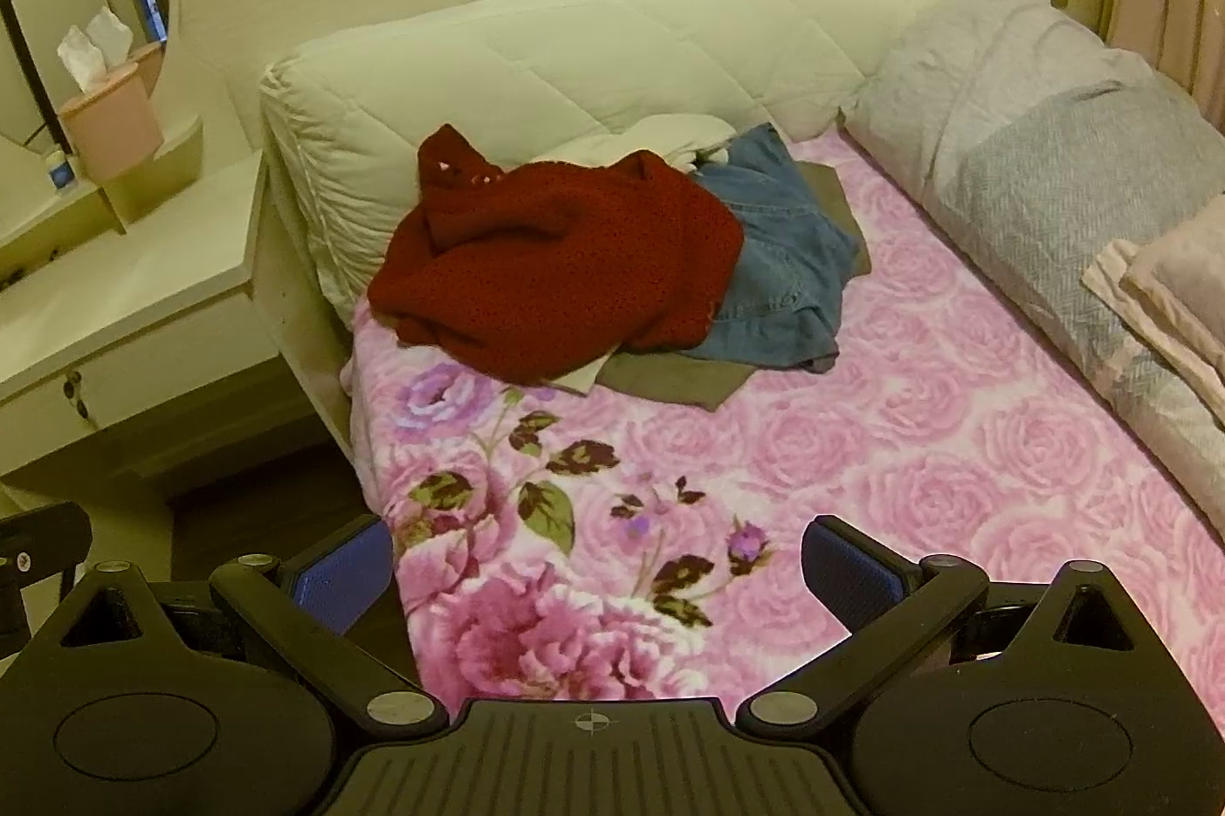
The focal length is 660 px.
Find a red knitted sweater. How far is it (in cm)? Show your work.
Location: (532, 270)
Opposite edges: (513, 381), (591, 168)
Size in the image = √((591 - 513)² + (381 - 168)²) = 227 px
True size ≈ 23.5 cm
Distance = focal length · true size / size in the image = 660 · 23.5 / 227 = 68.3 cm
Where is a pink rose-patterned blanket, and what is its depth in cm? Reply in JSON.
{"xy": [600, 545], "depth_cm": 52.8}
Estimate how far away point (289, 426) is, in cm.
116.5
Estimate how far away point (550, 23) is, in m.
0.705
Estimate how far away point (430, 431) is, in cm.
61.9
